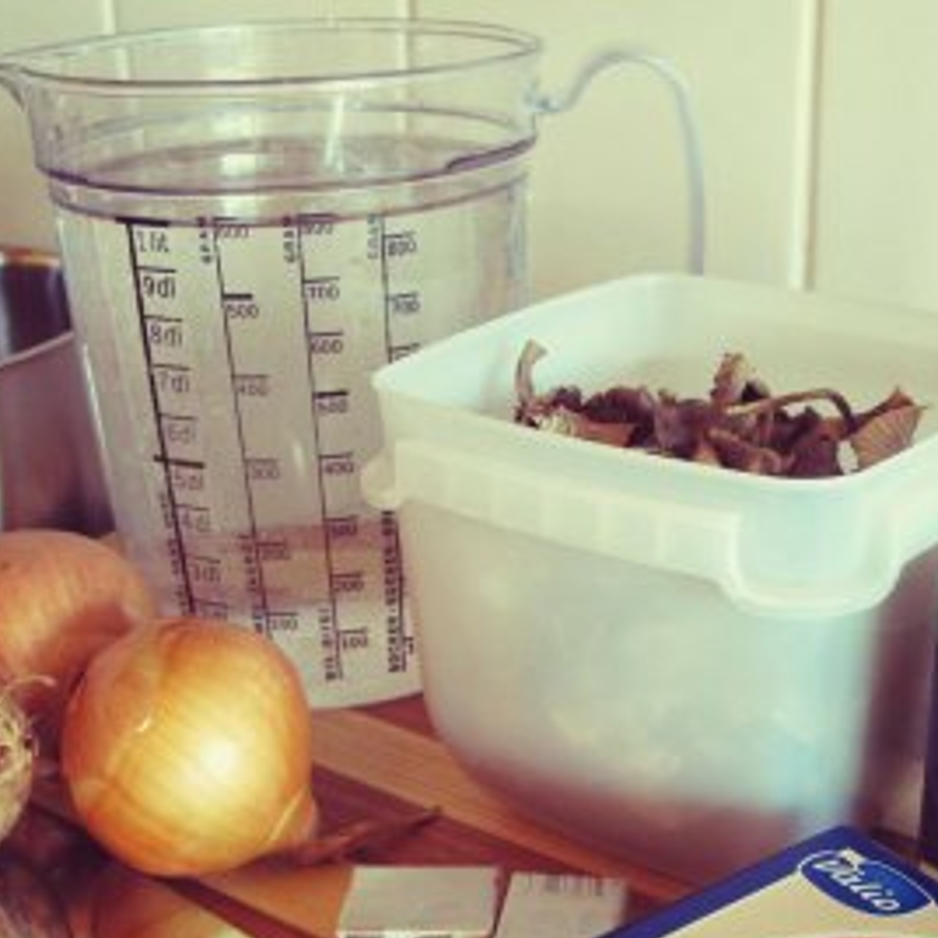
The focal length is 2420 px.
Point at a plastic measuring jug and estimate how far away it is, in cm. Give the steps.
Location: (285, 292)
Opposite edges: (243, 621), (320, 26)
Apparent span = √((320 − 243)² + (621 − 26)²) = 600 px
Physical span ≈ 15.5 cm
Distance = focal length × physical span ÷ apparent span = 2420 × 15.5 ÷ 600 = 62.5 cm
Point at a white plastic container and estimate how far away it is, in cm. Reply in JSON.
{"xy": [694, 572], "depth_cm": 50.9}
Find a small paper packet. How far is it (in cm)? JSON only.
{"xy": [418, 929], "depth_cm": 53.7}
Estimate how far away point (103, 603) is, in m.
0.602
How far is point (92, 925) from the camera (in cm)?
56.6
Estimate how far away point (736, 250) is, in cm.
67.6
